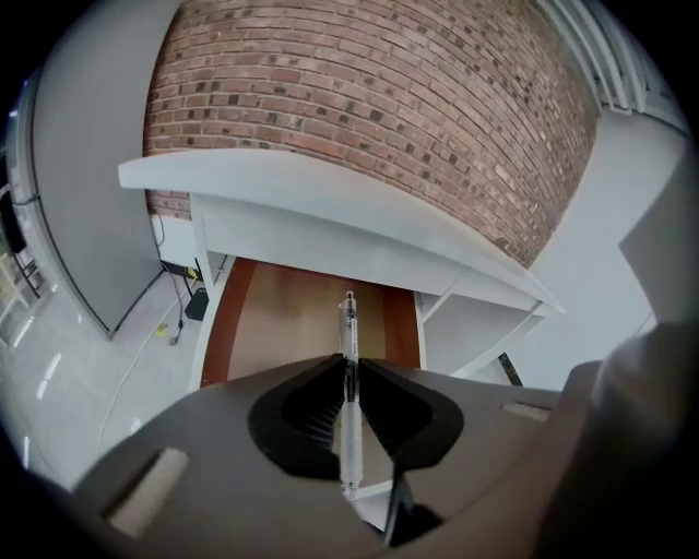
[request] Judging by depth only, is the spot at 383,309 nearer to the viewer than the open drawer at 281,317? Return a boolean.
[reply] False
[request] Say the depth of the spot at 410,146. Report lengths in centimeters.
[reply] 53.6 cm
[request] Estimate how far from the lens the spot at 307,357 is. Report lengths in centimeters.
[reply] 26.2 cm
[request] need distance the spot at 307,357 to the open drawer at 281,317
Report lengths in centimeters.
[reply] 8.4 cm
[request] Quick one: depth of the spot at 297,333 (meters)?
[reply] 0.275 m
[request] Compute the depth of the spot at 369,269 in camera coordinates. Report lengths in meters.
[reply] 0.175 m
